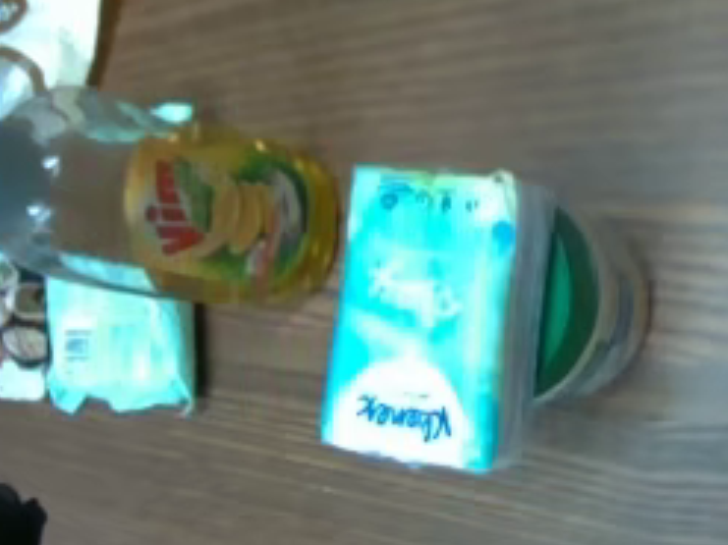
- nearest to cam (pixel (260, 142)|pixel (45, 405)): pixel (260, 142)
- range delta pixel (343, 487) minus pixel (641, 458): 61 mm
- range to pixel (558, 257): 254 mm
- distance from pixel (343, 487) to pixel (641, 458): 119 mm
- range to pixel (617, 511): 323 mm
- depth of pixel (558, 316): 253 mm
- distance between pixel (558, 316) and pixel (617, 511): 105 mm
